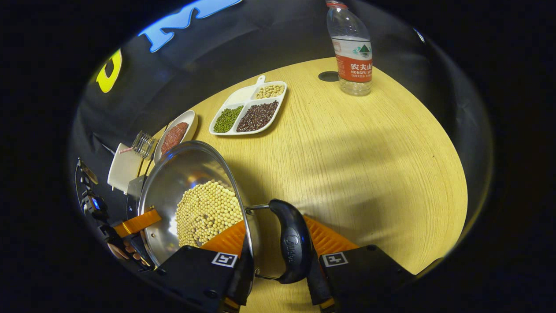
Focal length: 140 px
The white divided tray at pixel (249,109) to the spot at (224,59), how far? Answer in centimeters.
About 27.8 centimeters apart.
Depth-wise, which is further back, the spot at (328,128) or the white divided tray at pixel (249,109)?
The farther one is the white divided tray at pixel (249,109).
What's the range from the camera to the spot at (186,82)? Answer in centimeters.
I'd estimate 36.9 centimeters.
Please tell me whether the spot at (224,59) or the spot at (352,102) is farther from the camera.
The spot at (224,59) is farther.
Which of the spot at (209,61) or the spot at (395,146) is the shorter distance from the camera?
The spot at (395,146), by the look of it.
Please report the distance between the lens and the spot at (191,147). Answer in centimeters.
Approximately 17.2 centimeters.
